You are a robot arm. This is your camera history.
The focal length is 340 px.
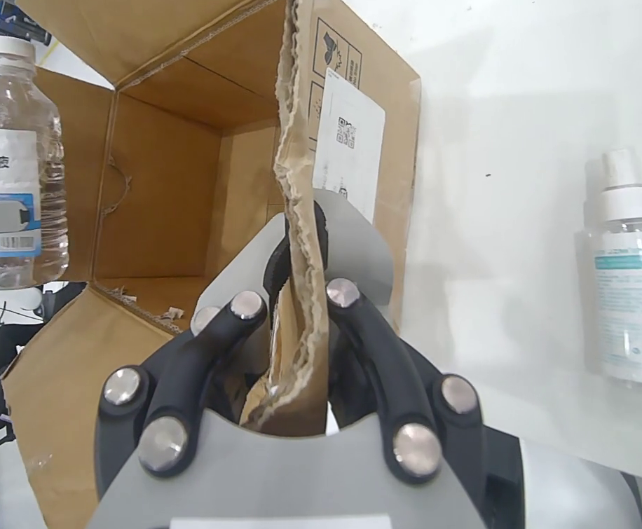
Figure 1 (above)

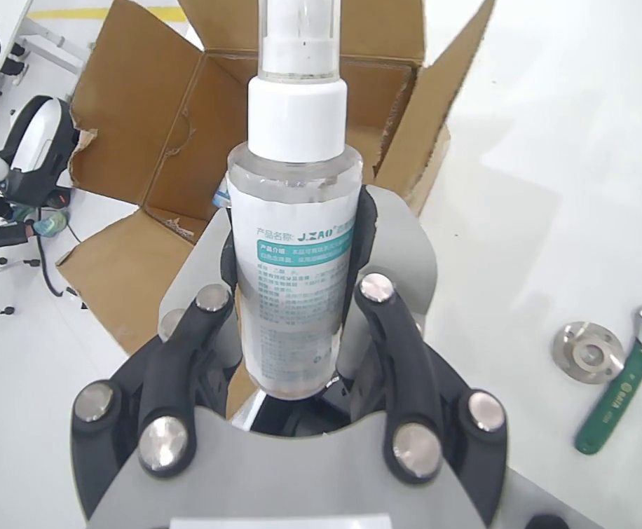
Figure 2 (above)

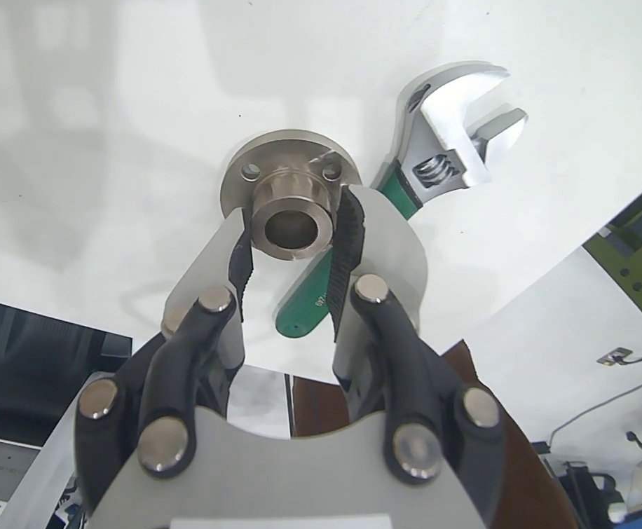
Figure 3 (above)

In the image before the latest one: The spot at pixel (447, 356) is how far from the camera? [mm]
approximately 398 millimeters
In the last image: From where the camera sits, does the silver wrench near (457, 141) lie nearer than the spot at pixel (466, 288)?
yes
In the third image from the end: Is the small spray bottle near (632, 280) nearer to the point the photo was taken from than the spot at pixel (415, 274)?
yes
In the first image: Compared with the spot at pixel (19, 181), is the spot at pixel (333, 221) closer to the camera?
yes
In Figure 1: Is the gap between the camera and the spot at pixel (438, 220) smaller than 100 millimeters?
no
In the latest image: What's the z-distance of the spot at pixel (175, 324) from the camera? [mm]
approximately 84 millimeters
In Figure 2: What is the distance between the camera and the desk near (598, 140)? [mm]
approximately 339 millimeters
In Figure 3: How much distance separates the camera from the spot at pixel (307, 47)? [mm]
approximately 97 millimeters
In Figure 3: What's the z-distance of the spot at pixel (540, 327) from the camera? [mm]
approximately 1386 millimeters
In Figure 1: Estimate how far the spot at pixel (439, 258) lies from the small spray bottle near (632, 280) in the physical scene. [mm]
approximately 131 millimeters
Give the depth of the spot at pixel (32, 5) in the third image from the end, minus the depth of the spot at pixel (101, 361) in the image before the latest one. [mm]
-1419 millimeters
